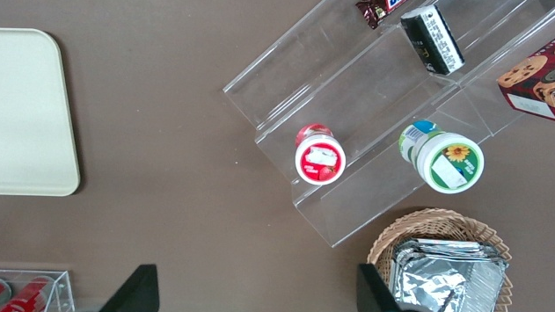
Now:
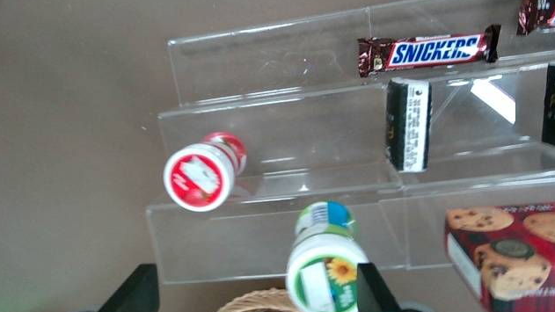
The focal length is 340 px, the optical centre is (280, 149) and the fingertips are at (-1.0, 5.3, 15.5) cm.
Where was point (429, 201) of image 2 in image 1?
[478, 83]
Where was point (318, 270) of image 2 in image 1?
[443, 161]
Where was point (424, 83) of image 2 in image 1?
[430, 6]
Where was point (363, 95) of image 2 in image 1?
[387, 40]
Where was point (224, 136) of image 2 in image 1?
[310, 127]
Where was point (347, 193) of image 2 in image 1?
[414, 115]
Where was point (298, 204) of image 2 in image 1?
[392, 138]
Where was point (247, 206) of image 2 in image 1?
[360, 160]
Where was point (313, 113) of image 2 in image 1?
[360, 74]
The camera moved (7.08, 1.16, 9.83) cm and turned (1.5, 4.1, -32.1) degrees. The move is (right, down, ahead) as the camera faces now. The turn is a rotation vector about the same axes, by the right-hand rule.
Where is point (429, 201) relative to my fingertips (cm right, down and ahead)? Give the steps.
In image 1: (478, 83)
Lens distortion: small, but there's too little parallax to triangulate reliably
Estimated depth ≈ 28.0 cm
Right of the camera = (x - centre x) * depth / focal length = (429 - 280) * 28.0 / 340 = 12.3 cm
Down from the camera = (y - centre y) * depth / focal length = (201 - 149) * 28.0 / 340 = 4.3 cm
Offset = (right, down, depth) - fingertips = (12.3, 4.3, 28.0) - (-1.0, 5.3, 15.5) = (13.3, -1.0, 12.5) cm
Between the fingers? no
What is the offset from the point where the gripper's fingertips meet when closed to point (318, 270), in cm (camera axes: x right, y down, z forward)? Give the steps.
In image 1: (443, 161)
Lens distortion: small
With the camera's turn undone = (443, 161) rotated by (-1.5, -4.1, 32.1) degrees = (383, 245)
Disparity in x = 383 - 318 = 65 px
Pixels from centre = 383 - 280 = 103 px
Depth = (focal length * move right - pixels from centre * move ahead) / disparity = (340 * 7.08 - 103 * 9.83) / 65 = (2407.2 - 1012.49) / 65 = 1394.71 / 65 = 21.5 cm
Right of the camera = (x - centre x) * depth / focal length = (318 - 280) * 21.5 / 340 = 2.4 cm
Down from the camera = (y - centre y) * depth / focal length = (270 - 149) * 21.5 / 340 = 7.7 cm
Offset = (right, down, depth) - fingertips = (2.4, 7.7, 21.5) - (-1.0, 5.3, 15.5) = (3.4, 2.4, 6.0) cm
Between the fingers? no
